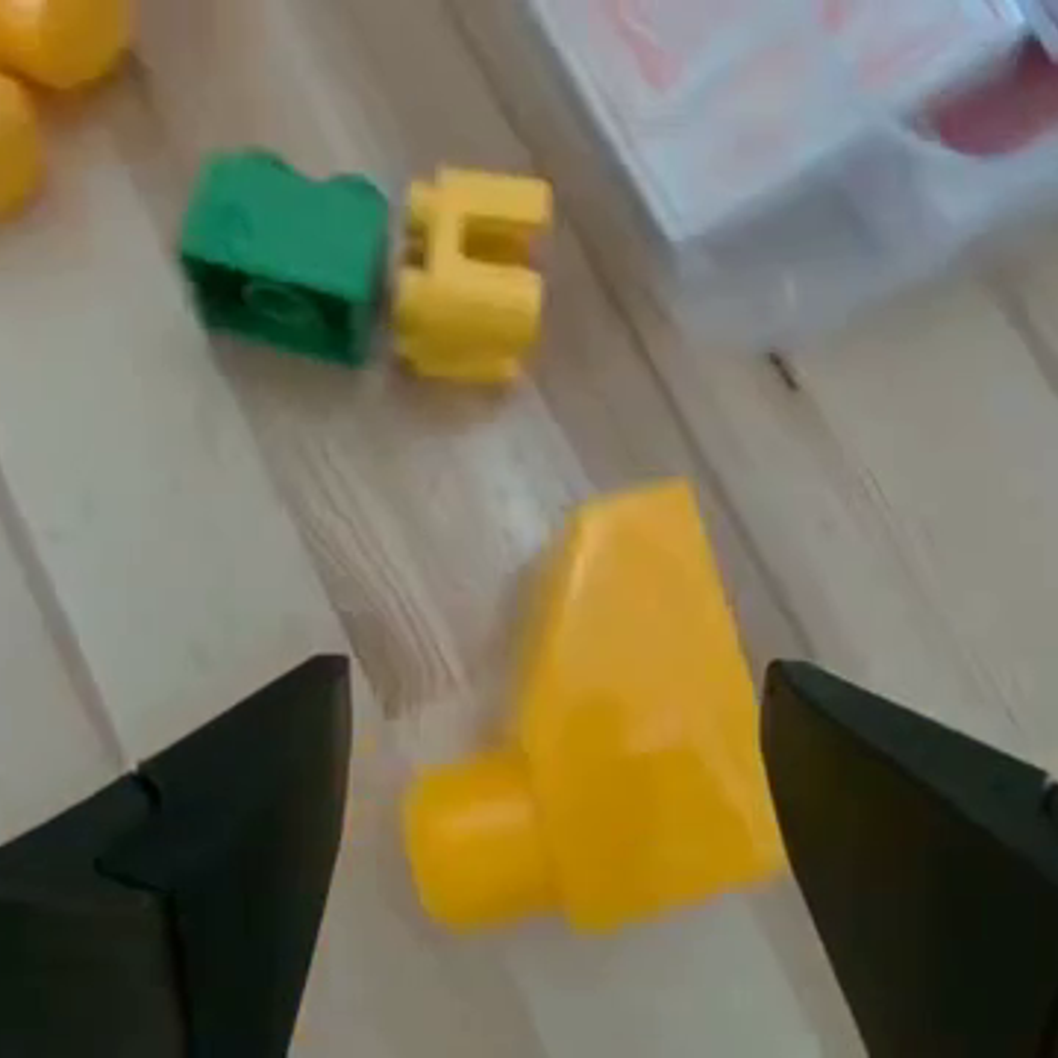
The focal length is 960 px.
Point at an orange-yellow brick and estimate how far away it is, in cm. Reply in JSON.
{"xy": [621, 730], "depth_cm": 14.6}
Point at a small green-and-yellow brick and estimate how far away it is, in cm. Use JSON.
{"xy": [360, 260], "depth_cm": 15.6}
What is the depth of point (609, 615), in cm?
15.0
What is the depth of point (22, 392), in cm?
17.7
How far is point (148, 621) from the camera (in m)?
0.171
